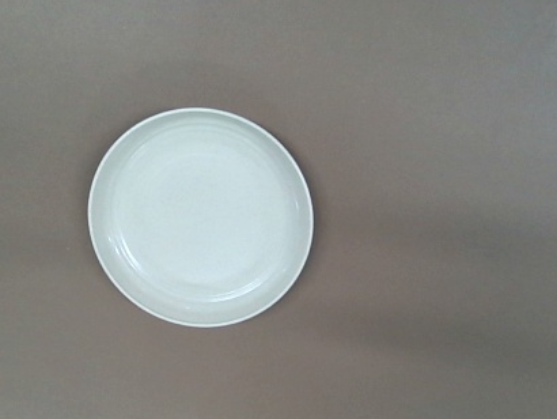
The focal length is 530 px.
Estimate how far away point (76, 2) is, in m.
0.431
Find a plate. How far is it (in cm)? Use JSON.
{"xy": [201, 222], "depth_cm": 48.4}
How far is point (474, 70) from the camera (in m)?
0.429
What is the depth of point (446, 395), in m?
0.535
